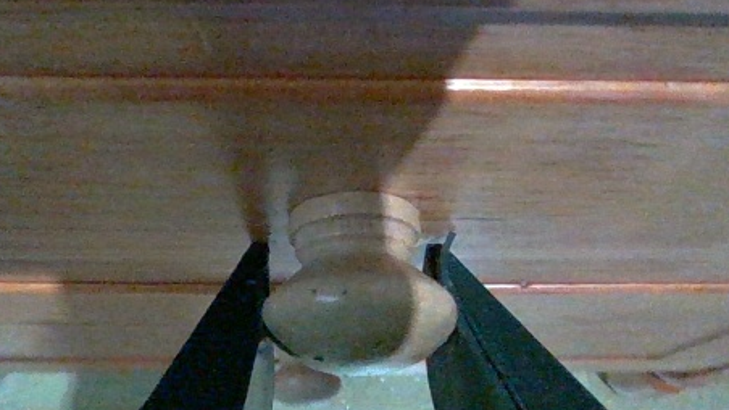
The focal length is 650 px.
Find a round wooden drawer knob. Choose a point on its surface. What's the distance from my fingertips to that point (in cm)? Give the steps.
Where the fingertips would meet: pixel (344, 264), depth ≈ 10.2 cm
Round wooden drawer knob: pixel (357, 301), depth ≈ 7.5 cm
Ahead = object depth - fingertip depth = 7.5 - 10.2 = -2.7 cm
Right of the fingertips ≈ -0.1 cm
Down from the fingertips ≈ -0.1 cm
Straight-line distance = sqrt(ahead^2 + right^2 + down^2) = sqrt((-2.7)^2 + (-0.1)^2 + (-0.1)^2) = 2.7 cm
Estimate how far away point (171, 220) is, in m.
0.090
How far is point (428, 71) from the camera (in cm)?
6.3
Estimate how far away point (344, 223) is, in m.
0.082
